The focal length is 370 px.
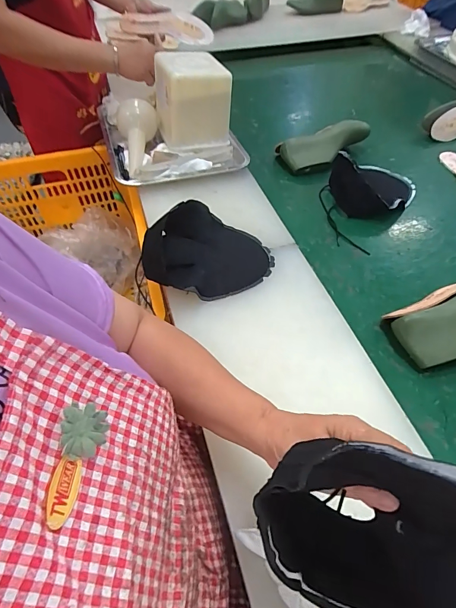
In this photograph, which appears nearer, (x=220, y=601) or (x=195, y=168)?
(x=220, y=601)

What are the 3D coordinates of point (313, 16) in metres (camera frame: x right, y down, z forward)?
(0.381, -1.272, 1.553)

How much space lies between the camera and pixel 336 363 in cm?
53.2

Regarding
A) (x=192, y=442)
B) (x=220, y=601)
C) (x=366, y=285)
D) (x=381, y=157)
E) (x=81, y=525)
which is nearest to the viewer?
(x=81, y=525)

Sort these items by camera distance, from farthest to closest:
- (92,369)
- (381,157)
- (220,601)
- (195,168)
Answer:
(381,157)
(195,168)
(220,601)
(92,369)

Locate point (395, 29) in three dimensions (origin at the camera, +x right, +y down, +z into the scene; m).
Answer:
(0.695, -1.139, 1.447)

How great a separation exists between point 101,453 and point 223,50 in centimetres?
160.8

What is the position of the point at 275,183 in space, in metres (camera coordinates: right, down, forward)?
(0.122, -0.306, 0.913)

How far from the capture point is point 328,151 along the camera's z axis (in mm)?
864

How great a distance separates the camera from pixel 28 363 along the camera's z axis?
9.65 inches

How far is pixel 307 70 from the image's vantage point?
4.473ft

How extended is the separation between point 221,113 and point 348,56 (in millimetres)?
1077

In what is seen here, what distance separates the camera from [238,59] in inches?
55.92

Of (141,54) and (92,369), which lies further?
(141,54)

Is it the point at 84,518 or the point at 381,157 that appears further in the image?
the point at 381,157

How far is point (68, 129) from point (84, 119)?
5.3 cm

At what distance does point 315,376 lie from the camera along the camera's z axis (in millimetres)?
530

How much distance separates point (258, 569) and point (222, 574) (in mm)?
52

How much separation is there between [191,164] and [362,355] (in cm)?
52.3

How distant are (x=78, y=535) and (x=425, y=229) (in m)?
0.801

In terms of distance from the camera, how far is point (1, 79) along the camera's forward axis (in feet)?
2.979

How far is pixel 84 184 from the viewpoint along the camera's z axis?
40.65 inches

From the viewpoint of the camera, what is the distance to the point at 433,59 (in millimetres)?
1311
